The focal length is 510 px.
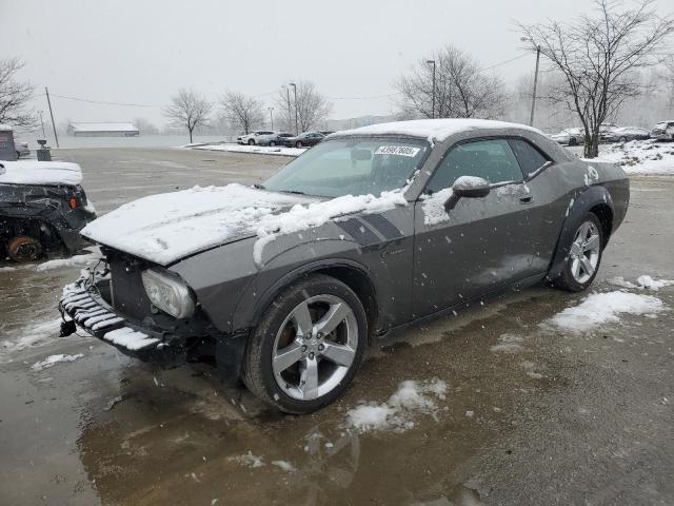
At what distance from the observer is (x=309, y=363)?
278cm

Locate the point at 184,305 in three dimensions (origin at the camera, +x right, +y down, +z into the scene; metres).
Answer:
(-0.71, 0.24, 2.40)

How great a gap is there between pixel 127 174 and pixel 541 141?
17379mm

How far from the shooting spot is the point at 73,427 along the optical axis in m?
2.75

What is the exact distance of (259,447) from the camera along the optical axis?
254 cm

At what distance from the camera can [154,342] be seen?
8.10ft

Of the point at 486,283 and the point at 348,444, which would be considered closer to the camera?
the point at 348,444

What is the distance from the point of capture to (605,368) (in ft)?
10.8

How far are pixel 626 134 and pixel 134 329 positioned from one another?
41.9 meters

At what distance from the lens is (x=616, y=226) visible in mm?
4973

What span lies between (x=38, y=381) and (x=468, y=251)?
2.90 metres

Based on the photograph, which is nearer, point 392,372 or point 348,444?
point 348,444

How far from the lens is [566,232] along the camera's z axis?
4.23 m

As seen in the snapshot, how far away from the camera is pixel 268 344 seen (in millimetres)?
2547

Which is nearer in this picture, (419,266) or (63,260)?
(419,266)

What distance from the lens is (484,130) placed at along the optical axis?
381 cm

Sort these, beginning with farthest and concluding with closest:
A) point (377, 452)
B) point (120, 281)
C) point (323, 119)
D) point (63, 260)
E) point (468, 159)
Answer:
point (323, 119)
point (63, 260)
point (468, 159)
point (120, 281)
point (377, 452)

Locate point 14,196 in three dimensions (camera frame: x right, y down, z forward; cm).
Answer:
(-358, -63, 569)

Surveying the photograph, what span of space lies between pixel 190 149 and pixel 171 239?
151 feet

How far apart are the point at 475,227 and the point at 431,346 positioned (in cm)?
90

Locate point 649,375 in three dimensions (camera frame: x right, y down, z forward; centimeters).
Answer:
(193, 76, 317)

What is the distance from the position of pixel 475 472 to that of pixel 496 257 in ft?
5.64

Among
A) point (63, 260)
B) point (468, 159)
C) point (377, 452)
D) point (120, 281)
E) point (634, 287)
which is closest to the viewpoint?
point (377, 452)
